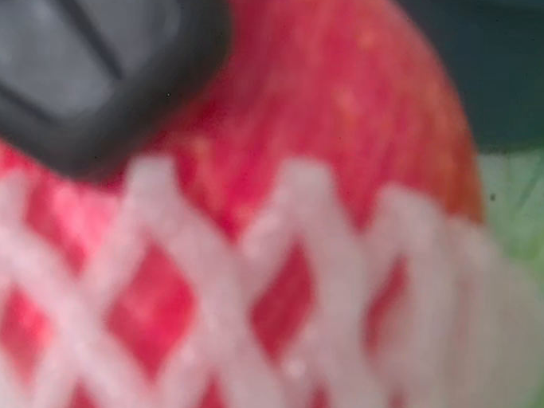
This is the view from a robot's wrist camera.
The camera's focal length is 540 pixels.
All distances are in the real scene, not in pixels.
Point <539, 405> and point <135, 186> sit about 12.6 cm from each other.
Point <99, 185> and point <497, 221> sit about 13.6 cm from each other.
Point <515, 208> and point <158, 270> sit about 13.6 cm from each other.
The photo places point <135, 186> at a depth of 5.3 cm.
As for point <515, 208> and point <99, 185>, the farther away is point <515, 208>.
